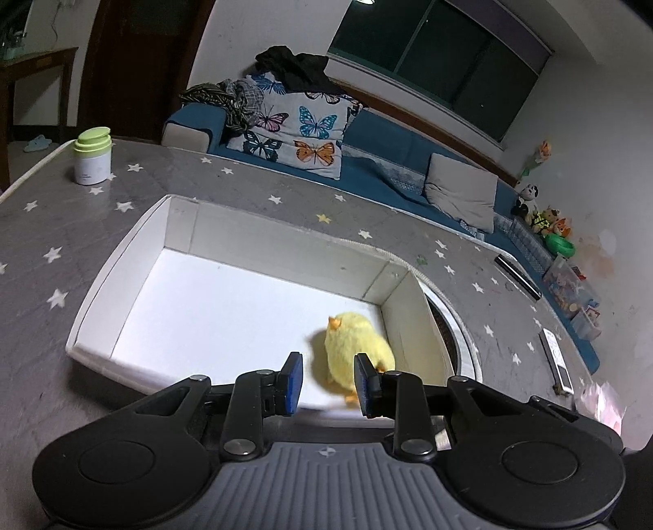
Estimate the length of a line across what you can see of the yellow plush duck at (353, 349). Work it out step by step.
True size ≈ 5.2 cm
Endpoints: (329, 370), (375, 331)
Apparent size = sqrt((375 - 329)^2 + (370 - 331)^2) = 60 px
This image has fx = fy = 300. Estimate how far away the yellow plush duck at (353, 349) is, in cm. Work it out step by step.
Distance from the camera = focal length * true size / apparent size = 300 * 5.2 / 60 = 26.0 cm
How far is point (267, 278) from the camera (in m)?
0.331
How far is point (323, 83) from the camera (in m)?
1.386
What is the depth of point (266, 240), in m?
0.304
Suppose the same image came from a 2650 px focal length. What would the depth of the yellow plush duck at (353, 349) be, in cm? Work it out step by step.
Distance from the camera = focal length * true size / apparent size = 2650 * 5.2 / 60 = 229.7 cm
